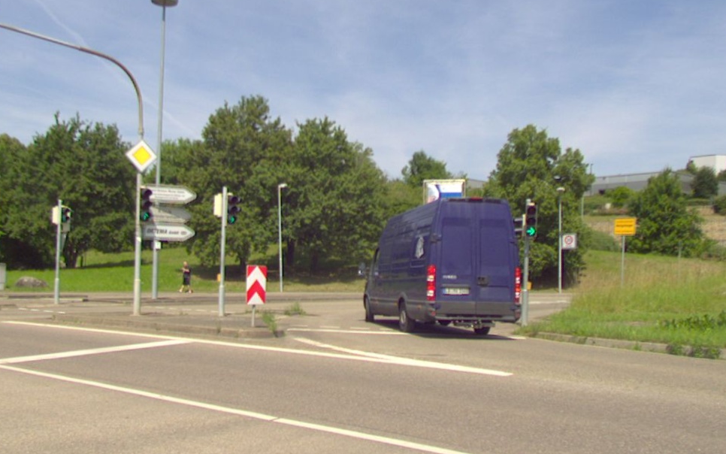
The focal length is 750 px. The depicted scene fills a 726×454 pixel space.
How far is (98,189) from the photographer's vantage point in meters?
58.9

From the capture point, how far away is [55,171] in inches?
2273

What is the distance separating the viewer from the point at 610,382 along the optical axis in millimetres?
9009

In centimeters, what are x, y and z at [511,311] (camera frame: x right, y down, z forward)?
(283, 159, 1469)

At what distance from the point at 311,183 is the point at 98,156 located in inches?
800

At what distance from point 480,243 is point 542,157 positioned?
130ft

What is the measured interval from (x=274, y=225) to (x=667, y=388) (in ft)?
135

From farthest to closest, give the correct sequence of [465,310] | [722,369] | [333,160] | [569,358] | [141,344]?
[333,160] > [465,310] > [141,344] > [569,358] > [722,369]

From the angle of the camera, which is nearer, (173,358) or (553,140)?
(173,358)

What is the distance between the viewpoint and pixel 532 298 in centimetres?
1496

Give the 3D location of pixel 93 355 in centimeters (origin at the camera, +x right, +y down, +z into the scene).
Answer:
(-433, 200, 1169)

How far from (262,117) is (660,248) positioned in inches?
1282

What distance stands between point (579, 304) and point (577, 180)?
28.7 meters

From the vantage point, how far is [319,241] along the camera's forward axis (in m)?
49.3

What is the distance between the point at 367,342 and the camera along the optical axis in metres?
14.3

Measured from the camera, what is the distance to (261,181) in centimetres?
4972

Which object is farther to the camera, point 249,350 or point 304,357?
point 249,350

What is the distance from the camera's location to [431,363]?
10794 millimetres

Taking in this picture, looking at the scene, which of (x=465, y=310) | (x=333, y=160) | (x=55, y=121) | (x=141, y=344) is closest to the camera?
(x=141, y=344)

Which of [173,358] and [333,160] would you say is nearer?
[173,358]

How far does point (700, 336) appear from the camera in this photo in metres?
13.2

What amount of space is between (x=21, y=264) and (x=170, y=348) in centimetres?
5804

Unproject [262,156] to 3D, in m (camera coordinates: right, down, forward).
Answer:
(-7.01, -4.71, 51.56)
